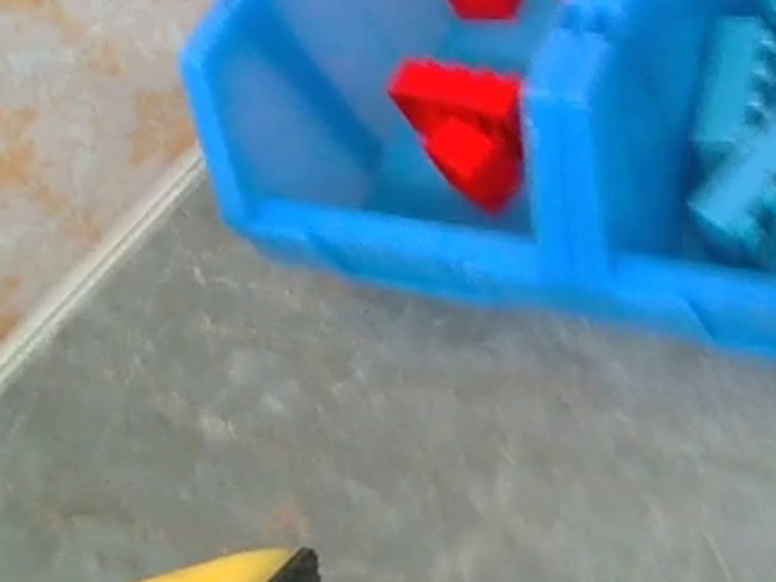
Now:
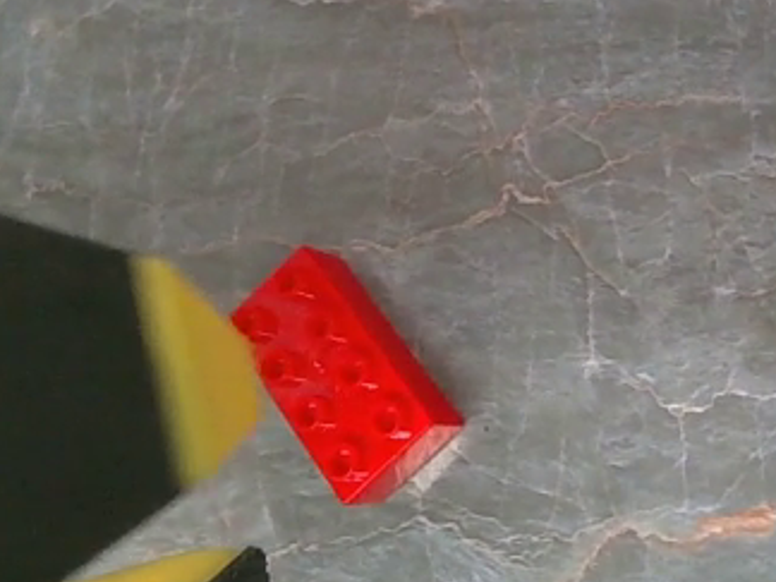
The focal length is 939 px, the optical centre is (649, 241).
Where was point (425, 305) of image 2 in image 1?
out of view
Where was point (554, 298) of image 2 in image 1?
out of view
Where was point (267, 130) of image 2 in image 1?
out of view
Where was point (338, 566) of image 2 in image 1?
out of view
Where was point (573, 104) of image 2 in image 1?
out of view
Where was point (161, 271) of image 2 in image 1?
out of view
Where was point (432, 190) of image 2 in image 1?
out of view
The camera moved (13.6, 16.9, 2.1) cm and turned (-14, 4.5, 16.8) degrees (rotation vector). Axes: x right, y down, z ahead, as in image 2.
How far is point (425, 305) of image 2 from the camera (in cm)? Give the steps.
In image 1: out of view, so can't triangulate
Depth ≈ 26.1 cm
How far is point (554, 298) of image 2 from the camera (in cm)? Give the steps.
In image 1: out of view, so can't triangulate
Depth ≈ 25.1 cm
